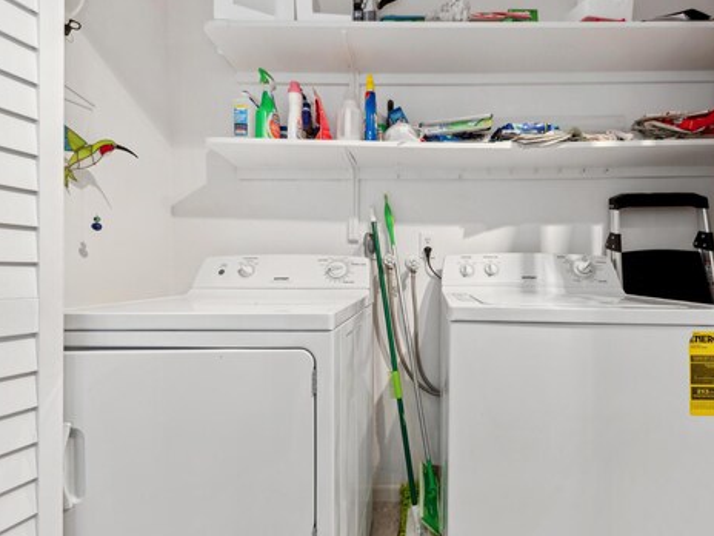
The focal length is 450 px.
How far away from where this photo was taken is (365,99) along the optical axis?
188 centimetres

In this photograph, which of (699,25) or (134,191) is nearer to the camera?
(699,25)

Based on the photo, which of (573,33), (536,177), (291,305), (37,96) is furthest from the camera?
(536,177)

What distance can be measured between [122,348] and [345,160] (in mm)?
1182

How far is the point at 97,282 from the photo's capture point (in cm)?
179

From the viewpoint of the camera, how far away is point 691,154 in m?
1.72

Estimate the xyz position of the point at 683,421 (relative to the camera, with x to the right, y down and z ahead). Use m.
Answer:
(0.80, 0.38, 1.02)

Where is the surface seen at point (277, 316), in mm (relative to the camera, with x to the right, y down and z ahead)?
(-178, 114, 1086)

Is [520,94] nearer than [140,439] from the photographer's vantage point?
No

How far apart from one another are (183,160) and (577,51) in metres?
1.80

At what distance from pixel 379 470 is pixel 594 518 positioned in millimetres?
1170

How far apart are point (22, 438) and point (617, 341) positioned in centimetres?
133

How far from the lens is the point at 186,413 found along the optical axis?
3.58ft

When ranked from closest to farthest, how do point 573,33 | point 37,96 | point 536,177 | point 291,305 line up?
1. point 37,96
2. point 291,305
3. point 573,33
4. point 536,177

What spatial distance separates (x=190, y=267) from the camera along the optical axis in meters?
2.23

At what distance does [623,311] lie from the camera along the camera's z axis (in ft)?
3.45

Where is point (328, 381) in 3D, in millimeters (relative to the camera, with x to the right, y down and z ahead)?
(-61, 265, 1076)

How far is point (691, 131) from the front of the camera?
1597mm

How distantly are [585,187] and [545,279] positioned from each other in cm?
50

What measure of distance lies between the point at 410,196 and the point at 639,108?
3.66 ft

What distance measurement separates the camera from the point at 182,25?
220 centimetres

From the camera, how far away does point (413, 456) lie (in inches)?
81.4

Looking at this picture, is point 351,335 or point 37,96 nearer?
point 37,96
